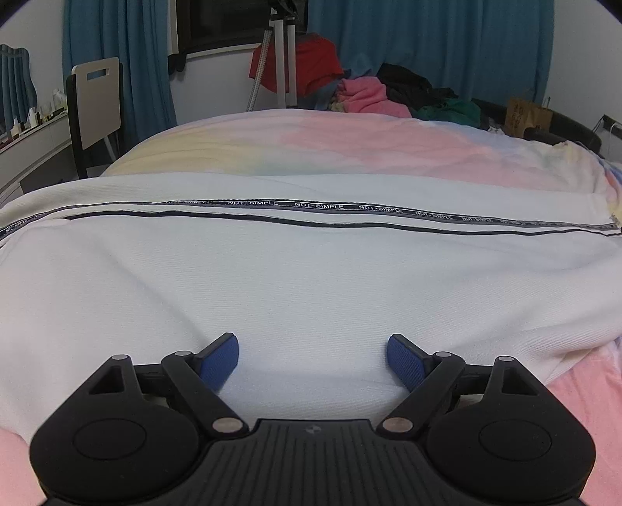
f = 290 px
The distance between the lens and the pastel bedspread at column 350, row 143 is 47 cm.
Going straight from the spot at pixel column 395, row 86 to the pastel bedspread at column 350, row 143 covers 123 cm.
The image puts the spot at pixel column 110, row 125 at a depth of 104 cm.
